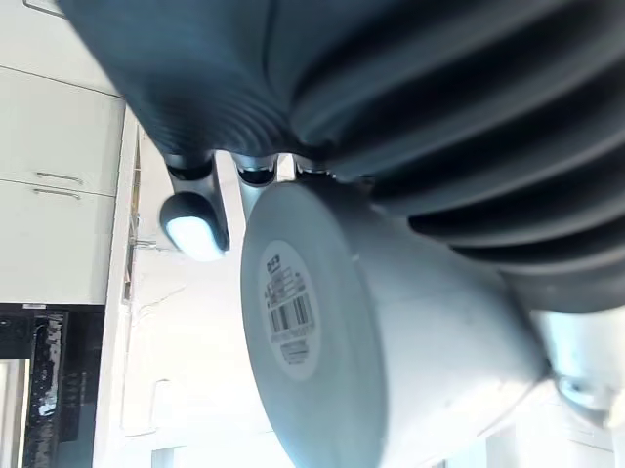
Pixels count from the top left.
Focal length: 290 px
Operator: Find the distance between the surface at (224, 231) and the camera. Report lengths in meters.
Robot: 0.119
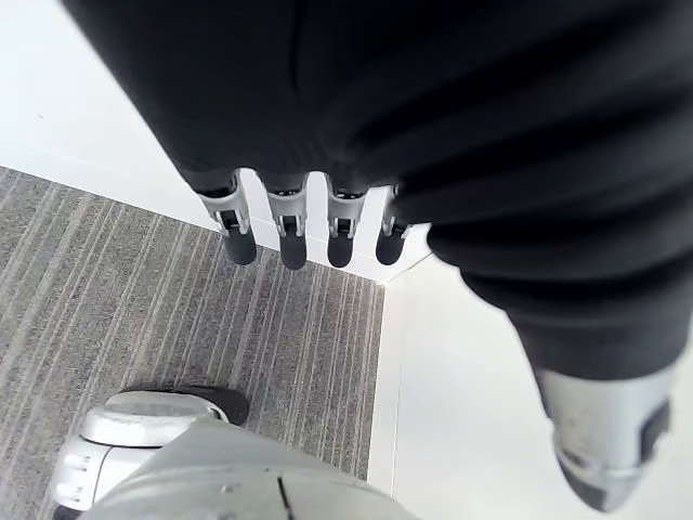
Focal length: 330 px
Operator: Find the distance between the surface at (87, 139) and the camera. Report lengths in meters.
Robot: 0.446
